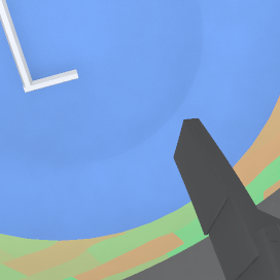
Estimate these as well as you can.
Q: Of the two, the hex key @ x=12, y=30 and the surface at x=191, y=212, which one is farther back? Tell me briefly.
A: The surface at x=191, y=212 sits farther back.
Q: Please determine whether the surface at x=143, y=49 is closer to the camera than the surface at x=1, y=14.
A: No
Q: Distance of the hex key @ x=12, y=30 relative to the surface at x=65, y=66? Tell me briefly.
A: roughly 3.0 centimetres
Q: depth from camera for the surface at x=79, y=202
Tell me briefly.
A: It's about 16.8 centimetres away.
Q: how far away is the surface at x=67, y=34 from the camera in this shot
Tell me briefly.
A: Its depth is about 11.6 centimetres.
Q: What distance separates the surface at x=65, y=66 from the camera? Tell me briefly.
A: The camera is 12.5 centimetres from the surface at x=65, y=66.
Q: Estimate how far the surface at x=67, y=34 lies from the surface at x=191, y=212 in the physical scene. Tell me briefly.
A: ~17.3 centimetres
